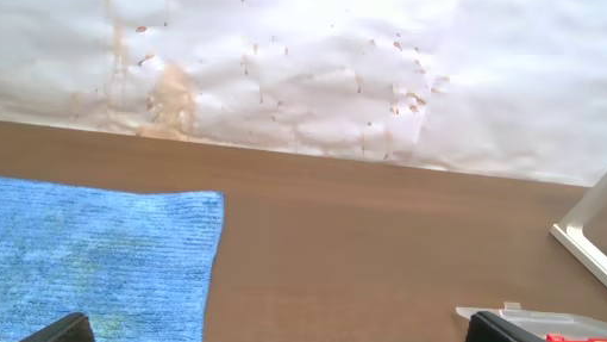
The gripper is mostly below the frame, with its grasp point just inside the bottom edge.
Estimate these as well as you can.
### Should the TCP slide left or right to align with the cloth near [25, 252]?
Left.

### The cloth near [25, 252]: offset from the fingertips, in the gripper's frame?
Left: 23.9 cm / down: 12.9 cm / forward: 20.4 cm.

